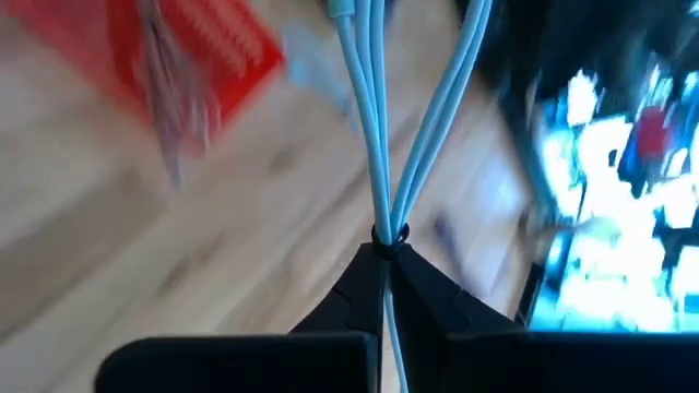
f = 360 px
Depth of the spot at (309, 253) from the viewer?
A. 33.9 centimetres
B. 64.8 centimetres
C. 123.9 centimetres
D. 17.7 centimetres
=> A
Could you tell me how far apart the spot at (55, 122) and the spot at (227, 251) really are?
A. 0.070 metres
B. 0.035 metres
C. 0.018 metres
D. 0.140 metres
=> D
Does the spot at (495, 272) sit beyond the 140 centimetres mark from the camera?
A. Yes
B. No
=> B
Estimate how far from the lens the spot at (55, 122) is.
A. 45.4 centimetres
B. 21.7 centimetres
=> B
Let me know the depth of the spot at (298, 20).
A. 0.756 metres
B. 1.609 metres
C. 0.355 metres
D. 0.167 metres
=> C
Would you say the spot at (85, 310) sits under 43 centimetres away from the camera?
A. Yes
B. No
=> A
